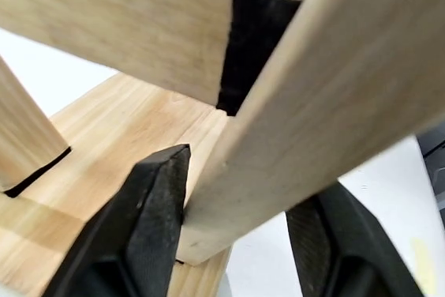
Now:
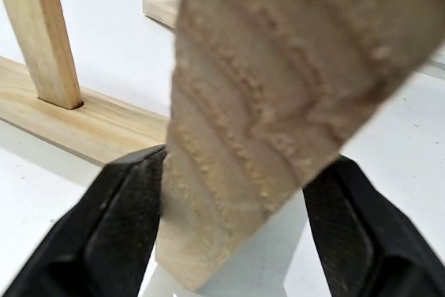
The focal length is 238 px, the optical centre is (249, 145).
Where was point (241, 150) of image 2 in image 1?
moved
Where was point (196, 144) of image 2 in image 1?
moved
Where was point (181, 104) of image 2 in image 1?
moved
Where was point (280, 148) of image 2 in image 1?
moved
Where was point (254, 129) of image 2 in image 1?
moved
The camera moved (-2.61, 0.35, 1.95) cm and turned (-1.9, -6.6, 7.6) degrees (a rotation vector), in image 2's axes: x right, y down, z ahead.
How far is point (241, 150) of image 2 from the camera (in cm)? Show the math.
In image 1: it moved, so can't triangulate
Depth by eye ≈ 5.8 cm
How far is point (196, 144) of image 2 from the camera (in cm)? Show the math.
In image 1: it moved, so can't triangulate
Depth by eye ≈ 6.4 cm
